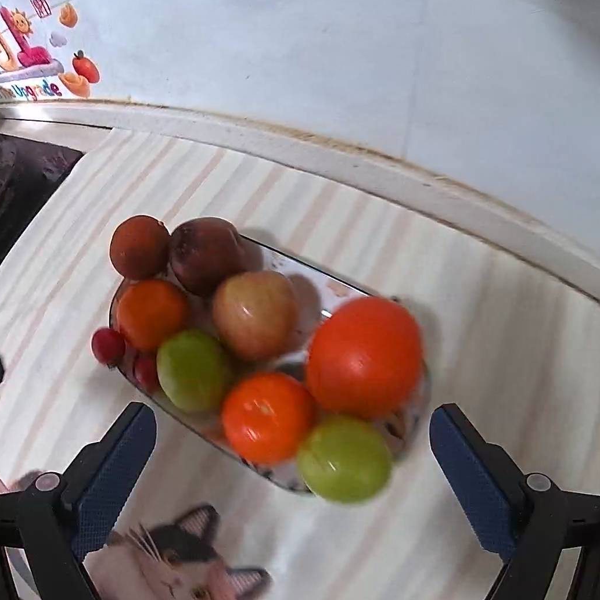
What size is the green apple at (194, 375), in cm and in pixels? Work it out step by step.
Physical span: about 5.8 cm
Edge pixels: (183, 331), (203, 411)
Span in pixels = sqrt((203 - 183)^2 + (411 - 331)^2) = 82 px
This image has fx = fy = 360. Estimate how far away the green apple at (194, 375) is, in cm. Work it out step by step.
Depth = focal length * physical span / span in pixels = 360 * 5.8 / 82 = 25.5 cm
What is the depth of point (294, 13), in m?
0.208
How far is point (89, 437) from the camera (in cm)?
28.2
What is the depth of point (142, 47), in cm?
29.9
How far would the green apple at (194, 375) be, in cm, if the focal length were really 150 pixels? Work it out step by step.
Depth = focal length * physical span / span in pixels = 150 * 5.8 / 82 = 10.6 cm
